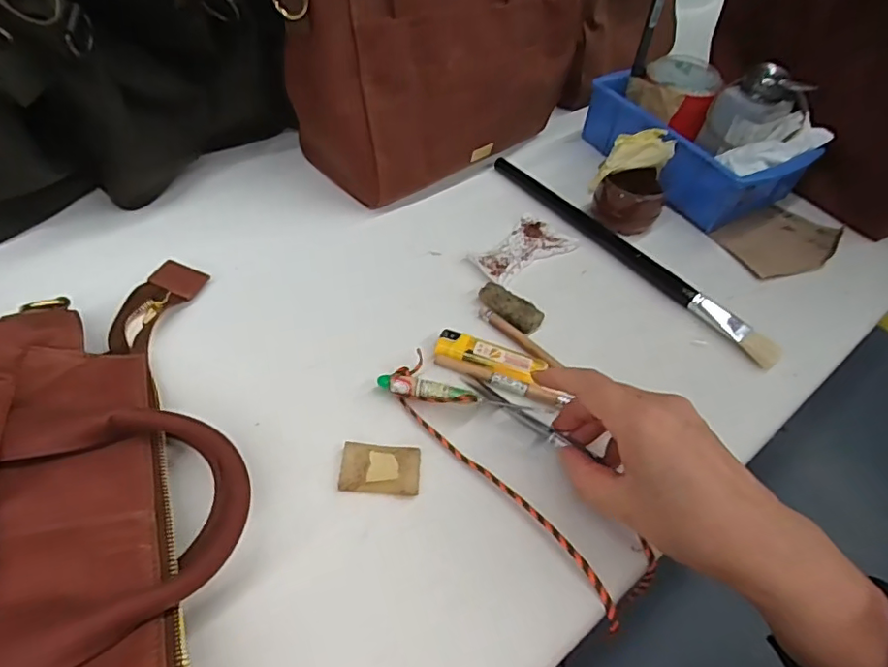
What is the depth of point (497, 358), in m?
0.392
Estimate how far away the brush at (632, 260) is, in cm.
49.0
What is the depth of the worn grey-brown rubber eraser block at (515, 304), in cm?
43.1
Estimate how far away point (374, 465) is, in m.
0.335
